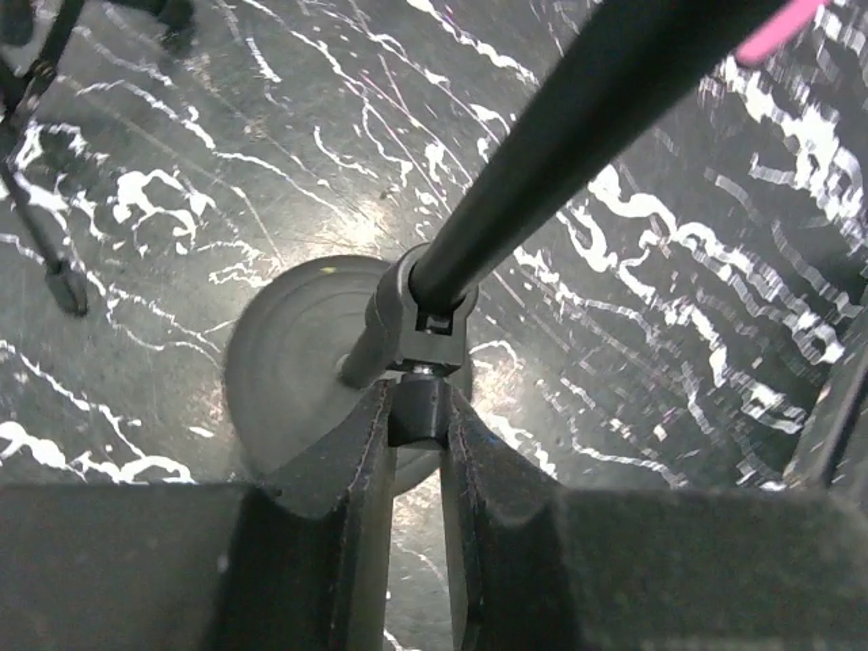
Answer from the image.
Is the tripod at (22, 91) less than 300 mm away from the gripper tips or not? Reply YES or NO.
YES
